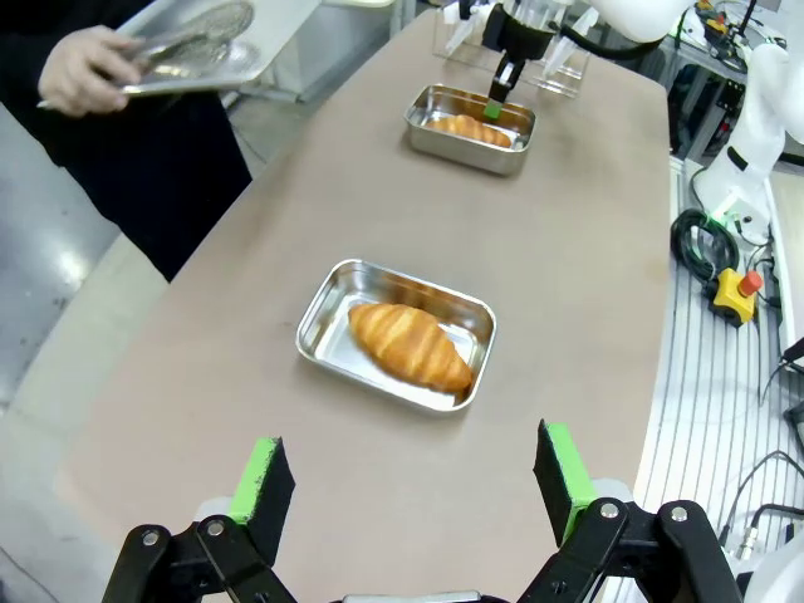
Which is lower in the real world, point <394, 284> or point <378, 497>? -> point <378, 497>
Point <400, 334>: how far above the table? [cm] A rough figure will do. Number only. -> 4
